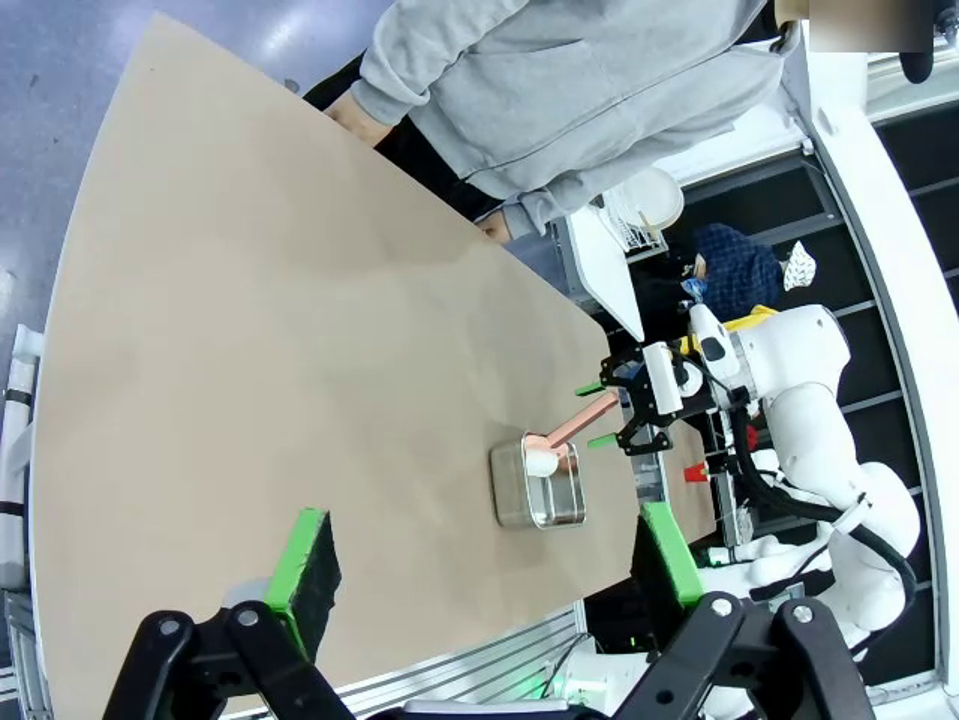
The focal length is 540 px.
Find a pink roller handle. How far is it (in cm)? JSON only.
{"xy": [607, 401], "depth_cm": 70.2}
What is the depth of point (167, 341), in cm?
34.6
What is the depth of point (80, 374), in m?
0.28
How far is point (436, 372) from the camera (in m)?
0.64
